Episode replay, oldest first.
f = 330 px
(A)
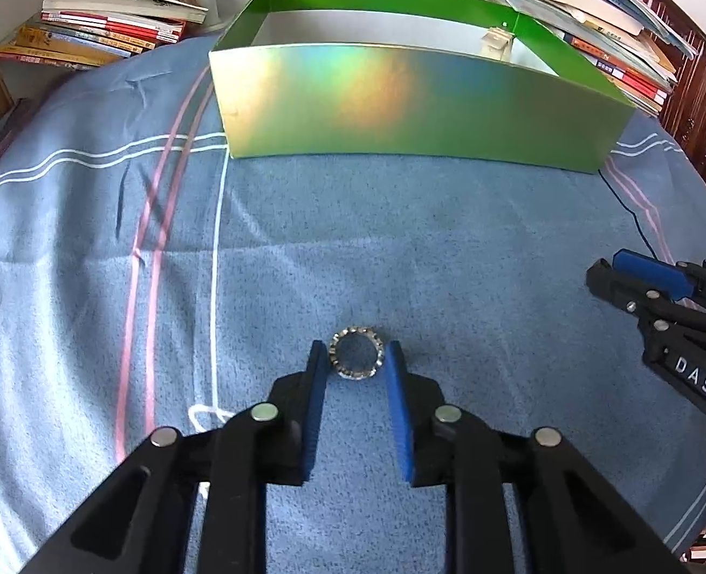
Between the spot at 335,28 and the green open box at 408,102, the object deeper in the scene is the spot at 335,28.
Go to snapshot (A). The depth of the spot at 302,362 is 13.0 centimetres.
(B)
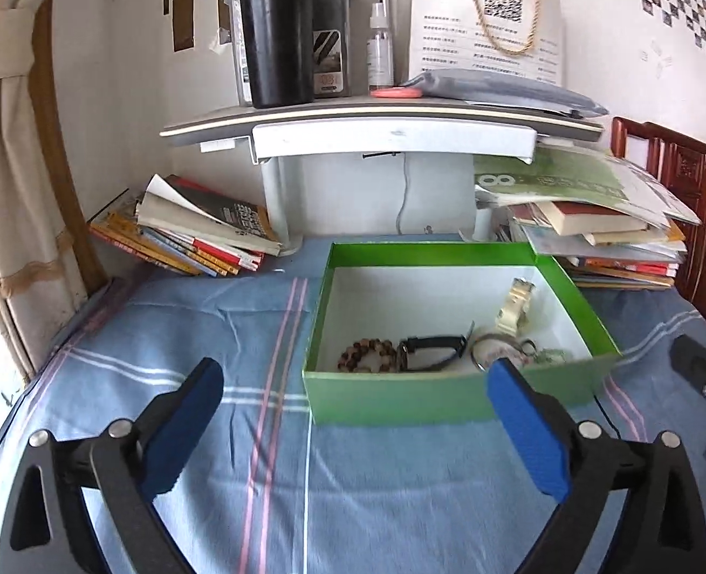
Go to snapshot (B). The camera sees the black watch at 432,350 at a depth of 33.5 centimetres.
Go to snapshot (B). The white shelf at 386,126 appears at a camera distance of 24.0 centimetres.
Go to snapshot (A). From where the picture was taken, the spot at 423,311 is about 14.3 centimetres away.
